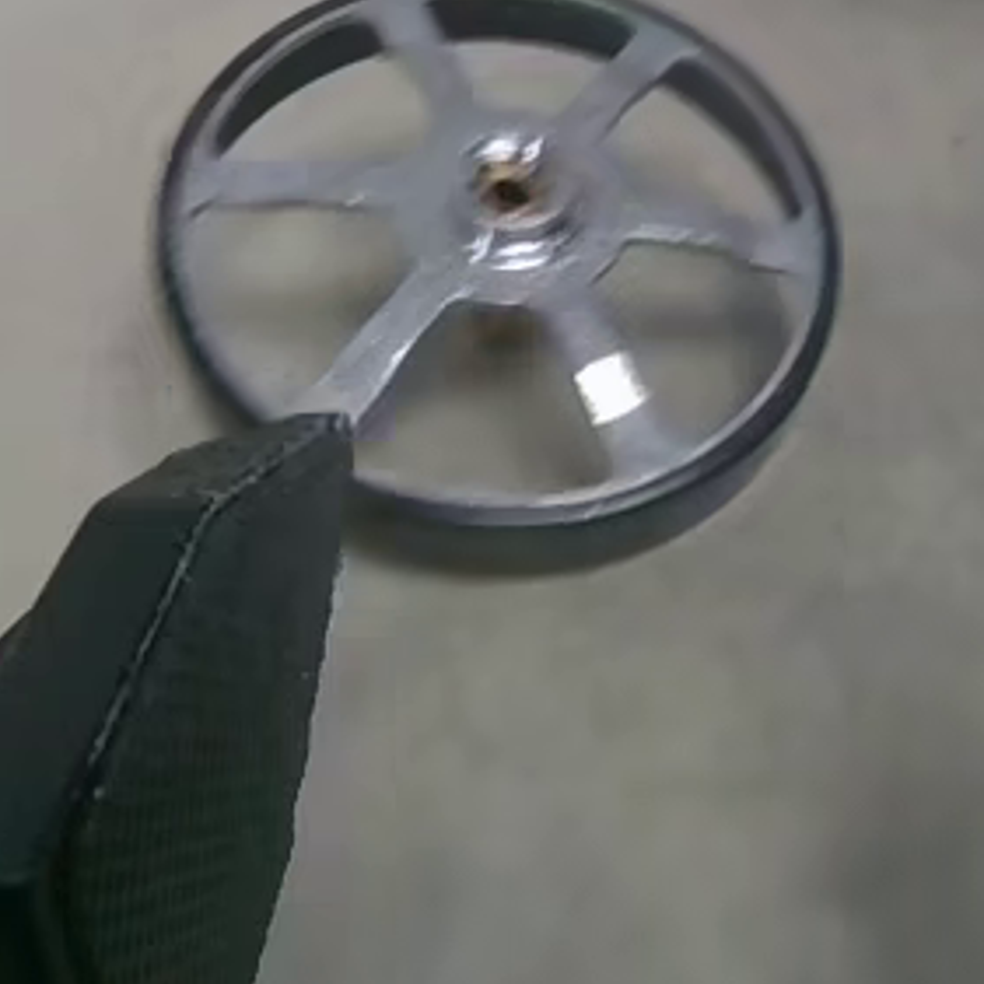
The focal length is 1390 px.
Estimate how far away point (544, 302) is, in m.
0.149
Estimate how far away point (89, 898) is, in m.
0.059
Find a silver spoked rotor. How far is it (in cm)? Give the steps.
Pixel: (516, 204)
Endpoints: (254, 50), (762, 458)
Size in pixels = sqrt((762 - 254)^2 + (458 - 50)^2) = 652 px
True size ≈ 7.6 cm
Distance = focal length * true size / size in pixels = 1390 * 7.6 / 652 = 16.2 cm
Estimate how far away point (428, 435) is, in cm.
16.9
